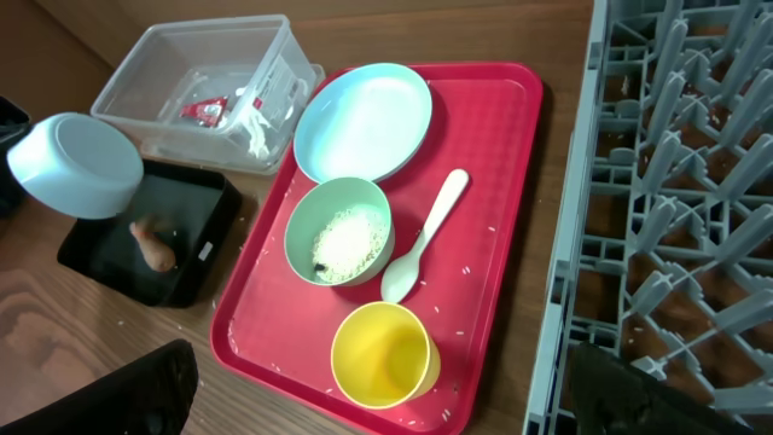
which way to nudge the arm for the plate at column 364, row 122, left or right left
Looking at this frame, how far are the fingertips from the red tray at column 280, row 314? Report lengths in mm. 359 mm
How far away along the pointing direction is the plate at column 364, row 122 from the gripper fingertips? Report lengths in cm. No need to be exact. 43 cm
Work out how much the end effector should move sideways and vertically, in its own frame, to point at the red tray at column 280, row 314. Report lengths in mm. 113 mm left; 204 mm down
